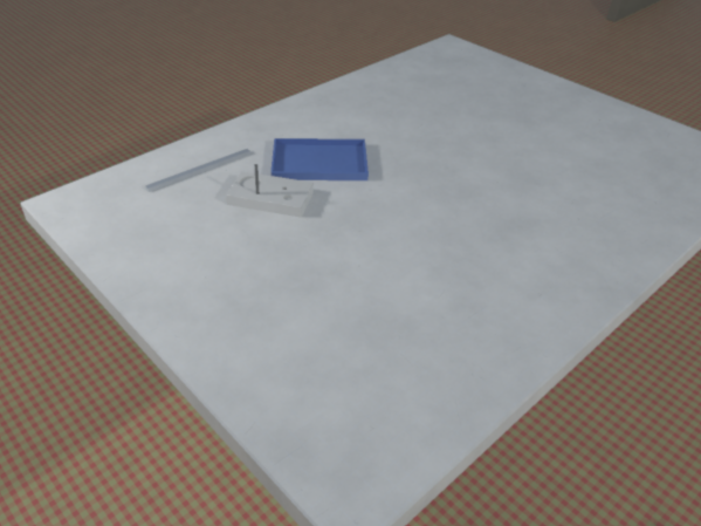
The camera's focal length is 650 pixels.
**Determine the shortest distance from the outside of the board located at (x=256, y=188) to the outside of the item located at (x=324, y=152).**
0.5 inches

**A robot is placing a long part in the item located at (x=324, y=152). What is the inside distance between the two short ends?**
4.9 inches

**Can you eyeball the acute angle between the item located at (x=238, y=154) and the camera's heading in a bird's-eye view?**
48°

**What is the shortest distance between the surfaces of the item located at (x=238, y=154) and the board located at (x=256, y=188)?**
1.9 inches

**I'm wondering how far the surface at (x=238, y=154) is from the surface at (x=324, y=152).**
4.8 inches

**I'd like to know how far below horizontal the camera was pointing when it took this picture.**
41°

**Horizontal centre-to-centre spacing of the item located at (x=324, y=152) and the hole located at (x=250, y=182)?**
4.6 inches

